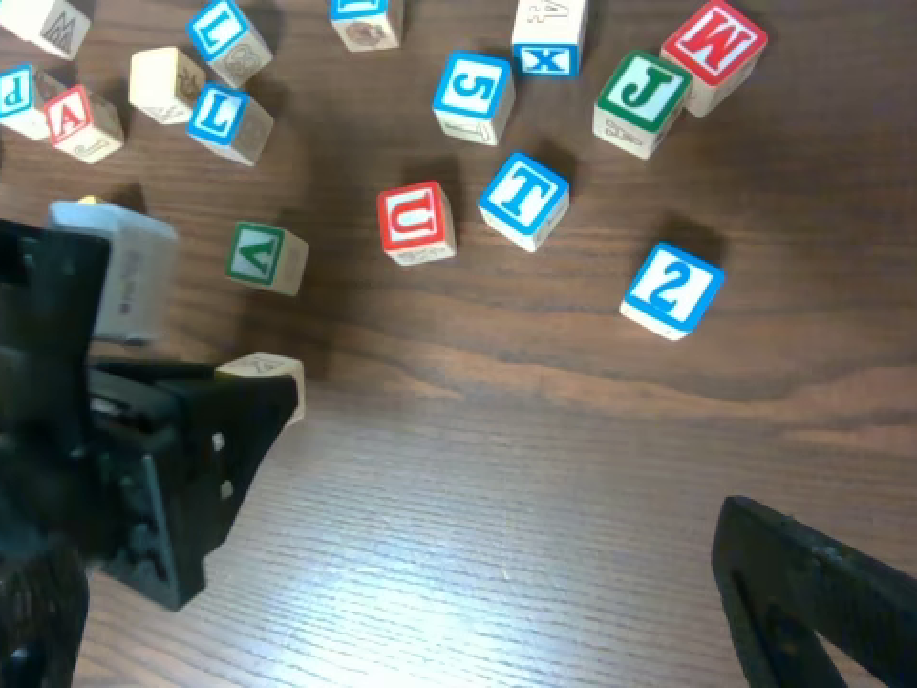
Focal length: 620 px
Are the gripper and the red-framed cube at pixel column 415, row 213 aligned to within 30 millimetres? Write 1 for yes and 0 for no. 1
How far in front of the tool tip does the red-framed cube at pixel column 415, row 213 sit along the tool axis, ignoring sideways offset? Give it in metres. 0.217 metres
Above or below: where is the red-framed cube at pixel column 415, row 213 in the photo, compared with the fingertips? above
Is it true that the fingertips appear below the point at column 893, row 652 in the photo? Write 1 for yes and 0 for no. 0
